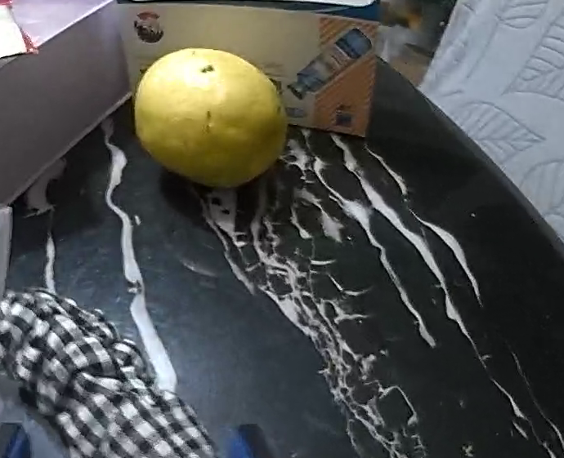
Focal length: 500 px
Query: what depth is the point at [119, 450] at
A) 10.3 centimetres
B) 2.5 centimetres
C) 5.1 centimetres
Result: A
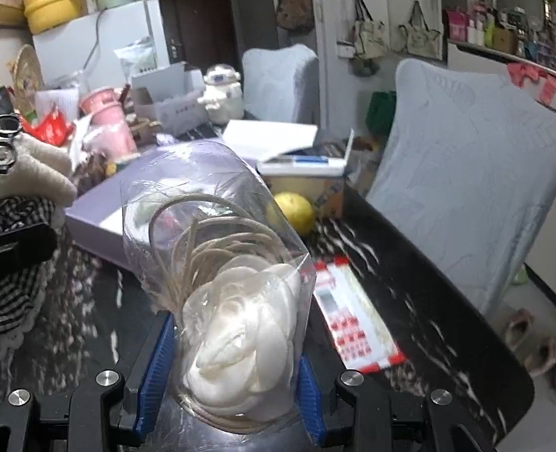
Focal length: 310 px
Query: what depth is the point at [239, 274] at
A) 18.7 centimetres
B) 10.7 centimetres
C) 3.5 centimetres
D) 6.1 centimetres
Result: B
